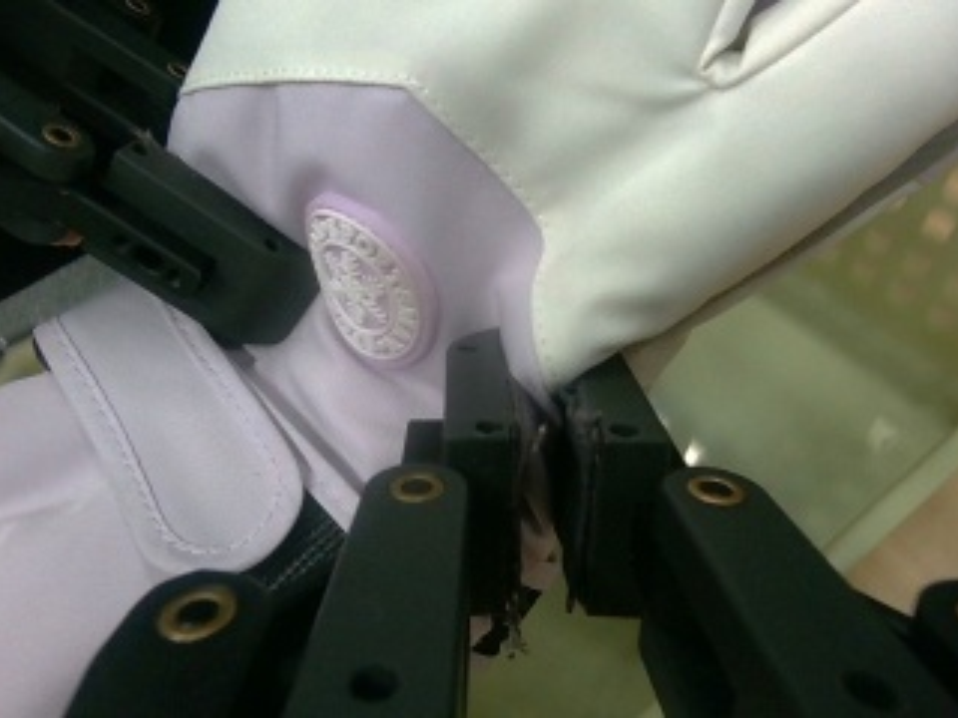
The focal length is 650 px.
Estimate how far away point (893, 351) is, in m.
0.239
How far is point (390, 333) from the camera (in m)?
0.106
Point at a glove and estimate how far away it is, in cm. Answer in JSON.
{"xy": [546, 169], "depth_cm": 9.0}
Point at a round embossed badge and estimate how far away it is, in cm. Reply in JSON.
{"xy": [378, 297], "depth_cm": 10.3}
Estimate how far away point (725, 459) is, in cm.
23.2
